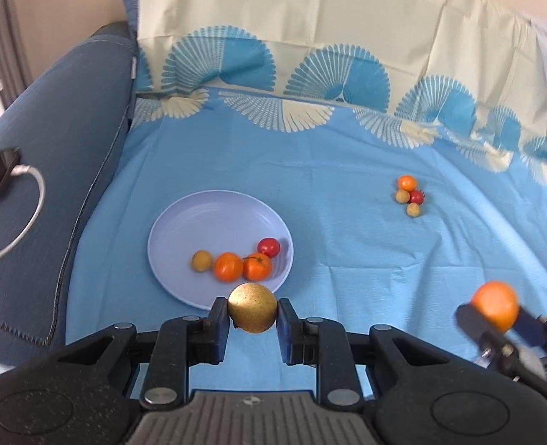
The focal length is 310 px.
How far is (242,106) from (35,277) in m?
0.530

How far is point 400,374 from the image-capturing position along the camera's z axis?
0.216 ft

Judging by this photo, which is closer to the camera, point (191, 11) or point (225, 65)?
point (191, 11)

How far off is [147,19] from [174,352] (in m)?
0.693

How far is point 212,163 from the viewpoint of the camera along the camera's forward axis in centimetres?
53.4

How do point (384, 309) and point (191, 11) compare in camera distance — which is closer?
point (384, 309)

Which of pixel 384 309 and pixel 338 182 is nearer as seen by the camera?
pixel 384 309

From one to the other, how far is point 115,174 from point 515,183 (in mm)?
969

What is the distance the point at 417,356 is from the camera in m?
0.079

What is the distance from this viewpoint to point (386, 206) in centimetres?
53.6

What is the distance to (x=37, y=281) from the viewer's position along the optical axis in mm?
267

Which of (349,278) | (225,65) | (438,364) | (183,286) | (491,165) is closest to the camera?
(438,364)

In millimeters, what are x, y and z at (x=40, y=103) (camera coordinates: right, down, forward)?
(-352, -187, 350)

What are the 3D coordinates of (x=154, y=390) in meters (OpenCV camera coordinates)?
(-0.027, 0.038, 0.059)

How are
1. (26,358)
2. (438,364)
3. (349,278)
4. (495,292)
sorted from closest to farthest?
(438,364)
(495,292)
(26,358)
(349,278)

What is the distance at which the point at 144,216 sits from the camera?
43.2 centimetres

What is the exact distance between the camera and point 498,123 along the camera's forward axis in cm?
74.9

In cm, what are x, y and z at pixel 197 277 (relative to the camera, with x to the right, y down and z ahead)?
(-9.8, 7.1, 38.8)

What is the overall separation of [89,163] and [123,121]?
0.566 ft

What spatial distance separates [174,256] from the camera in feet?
1.307

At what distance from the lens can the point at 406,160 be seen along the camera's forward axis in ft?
2.066

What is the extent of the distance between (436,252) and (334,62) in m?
0.468
